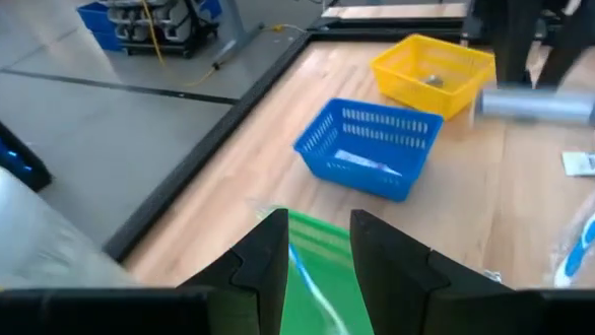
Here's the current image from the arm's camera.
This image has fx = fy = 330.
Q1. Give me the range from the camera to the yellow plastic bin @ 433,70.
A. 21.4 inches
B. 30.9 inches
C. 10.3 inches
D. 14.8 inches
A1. A. 21.4 inches

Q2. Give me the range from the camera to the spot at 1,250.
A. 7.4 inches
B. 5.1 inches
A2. A. 7.4 inches

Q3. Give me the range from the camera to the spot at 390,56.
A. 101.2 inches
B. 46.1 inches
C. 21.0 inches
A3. C. 21.0 inches

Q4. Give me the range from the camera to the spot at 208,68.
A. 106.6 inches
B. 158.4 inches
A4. A. 106.6 inches

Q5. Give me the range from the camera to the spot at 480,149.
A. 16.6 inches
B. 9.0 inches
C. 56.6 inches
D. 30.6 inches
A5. A. 16.6 inches

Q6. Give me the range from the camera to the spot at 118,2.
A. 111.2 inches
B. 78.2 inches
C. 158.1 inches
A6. A. 111.2 inches

